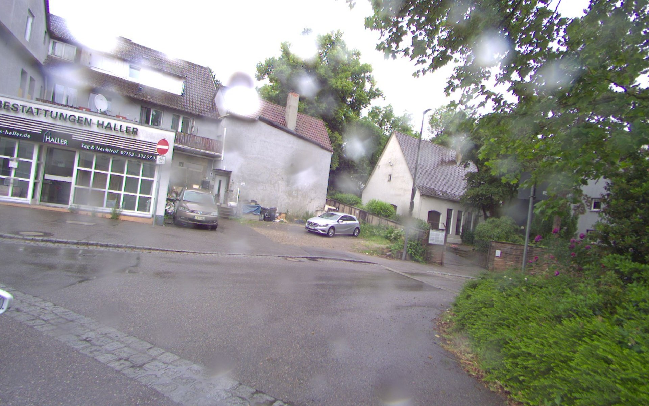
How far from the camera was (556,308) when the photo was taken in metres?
3.99

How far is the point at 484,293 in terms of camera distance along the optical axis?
5308 mm

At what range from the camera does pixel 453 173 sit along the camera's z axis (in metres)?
35.5

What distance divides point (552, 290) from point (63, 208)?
1552 centimetres

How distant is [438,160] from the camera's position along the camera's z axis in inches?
1394

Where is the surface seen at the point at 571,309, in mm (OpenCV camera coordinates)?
(2665, 1014, 3627)

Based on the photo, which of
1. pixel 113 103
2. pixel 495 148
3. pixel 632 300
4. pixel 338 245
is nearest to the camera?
pixel 632 300

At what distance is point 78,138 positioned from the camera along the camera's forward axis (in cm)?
1273

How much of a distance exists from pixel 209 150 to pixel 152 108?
4503 mm

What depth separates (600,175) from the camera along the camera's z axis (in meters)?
4.89

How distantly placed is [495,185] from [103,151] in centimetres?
2725

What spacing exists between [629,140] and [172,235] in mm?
12048

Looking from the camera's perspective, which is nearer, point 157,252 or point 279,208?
point 157,252

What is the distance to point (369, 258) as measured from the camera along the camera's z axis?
1600 centimetres

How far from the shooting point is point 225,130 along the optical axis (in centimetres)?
2436

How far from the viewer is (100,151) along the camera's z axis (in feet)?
40.5

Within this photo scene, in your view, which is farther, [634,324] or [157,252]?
[157,252]

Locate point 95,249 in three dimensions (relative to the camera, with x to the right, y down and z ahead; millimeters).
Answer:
(-5320, 825, 7697)

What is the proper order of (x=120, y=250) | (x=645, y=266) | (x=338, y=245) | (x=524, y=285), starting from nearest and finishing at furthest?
(x=645, y=266) < (x=524, y=285) < (x=120, y=250) < (x=338, y=245)

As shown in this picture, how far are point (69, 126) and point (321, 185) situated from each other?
18.5 meters

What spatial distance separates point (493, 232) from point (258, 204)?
1680 centimetres

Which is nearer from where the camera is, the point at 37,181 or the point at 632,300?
the point at 632,300

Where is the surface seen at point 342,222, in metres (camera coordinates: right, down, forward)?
(1.03, 0.62, 20.59)
